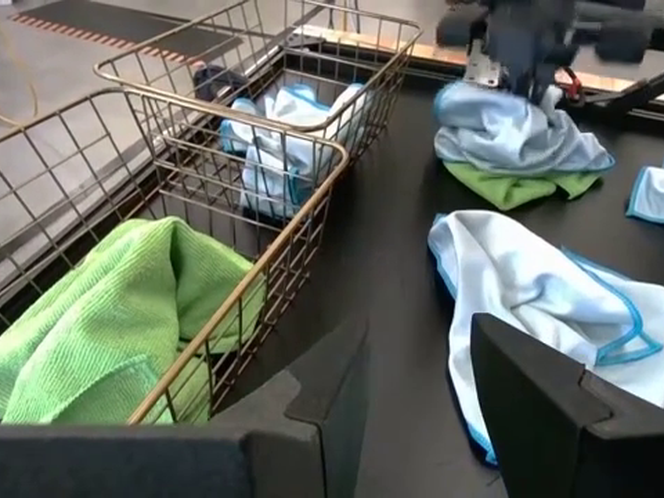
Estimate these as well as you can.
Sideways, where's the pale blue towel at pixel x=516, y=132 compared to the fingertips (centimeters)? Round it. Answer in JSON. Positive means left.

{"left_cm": -13}

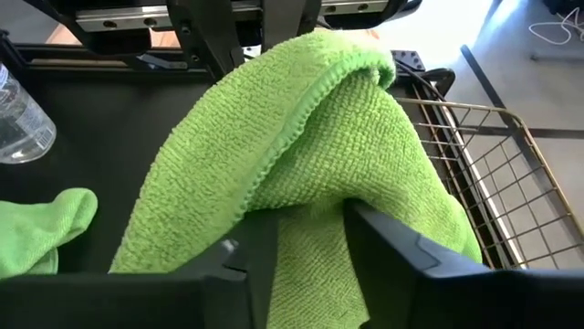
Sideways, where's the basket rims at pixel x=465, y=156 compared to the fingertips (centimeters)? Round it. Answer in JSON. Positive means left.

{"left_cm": -26}

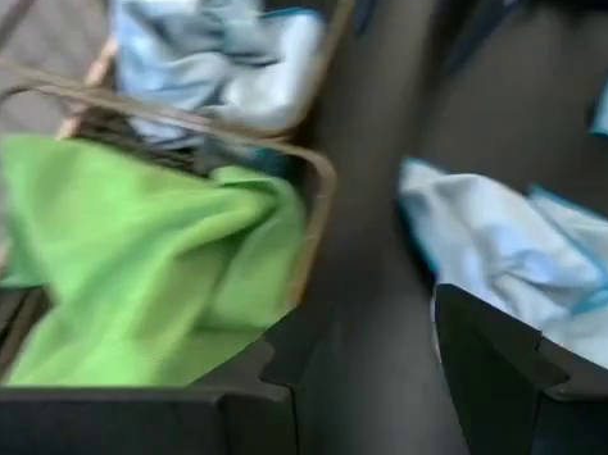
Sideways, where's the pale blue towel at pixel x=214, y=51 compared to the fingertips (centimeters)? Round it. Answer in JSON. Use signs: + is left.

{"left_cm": 13}

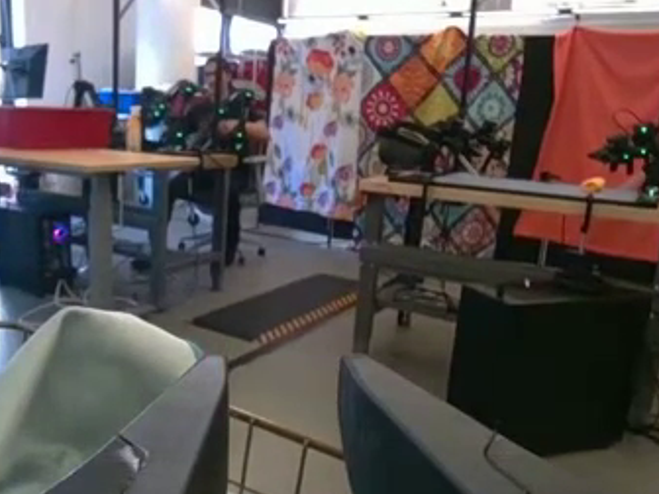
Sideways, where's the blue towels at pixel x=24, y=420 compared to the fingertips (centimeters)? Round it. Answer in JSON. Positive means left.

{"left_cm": 10}

